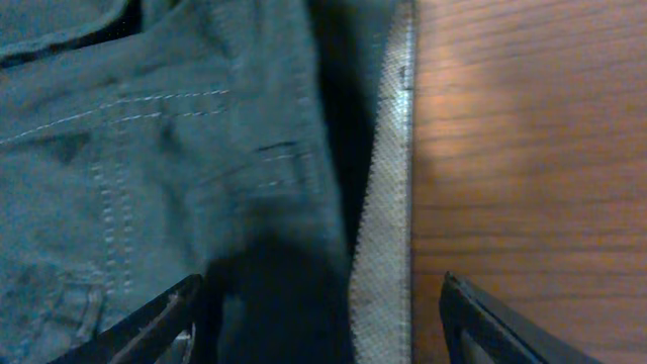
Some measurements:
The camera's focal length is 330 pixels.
Prompt: How much higher or lower than the tool line is the dark garment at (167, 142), as seen by the wrist camera? Roughly is fine. Don't use digits.
Response: Up three centimetres

Prompt: What's the along-axis gap between the gripper tips and the dark garment? Roughly is fine. Don't use digits.
Response: Five centimetres

Prompt: Gripper needs to go left or right to reach the dark garment?
Response: Left

